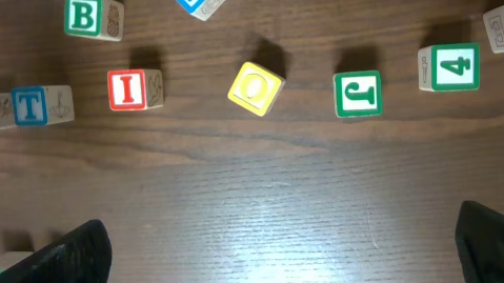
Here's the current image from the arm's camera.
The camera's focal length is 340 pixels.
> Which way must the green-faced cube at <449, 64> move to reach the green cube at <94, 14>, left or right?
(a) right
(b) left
(b) left
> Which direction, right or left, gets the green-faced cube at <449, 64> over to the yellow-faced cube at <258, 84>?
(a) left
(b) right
(a) left
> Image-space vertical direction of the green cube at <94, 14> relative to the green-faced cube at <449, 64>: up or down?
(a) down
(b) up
(b) up
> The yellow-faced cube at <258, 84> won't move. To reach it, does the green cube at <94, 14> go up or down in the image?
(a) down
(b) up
(a) down
